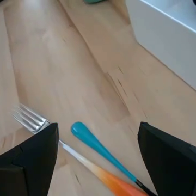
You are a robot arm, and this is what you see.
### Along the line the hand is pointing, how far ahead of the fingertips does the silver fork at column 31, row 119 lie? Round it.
13 cm

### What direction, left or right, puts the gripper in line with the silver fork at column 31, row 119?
Left

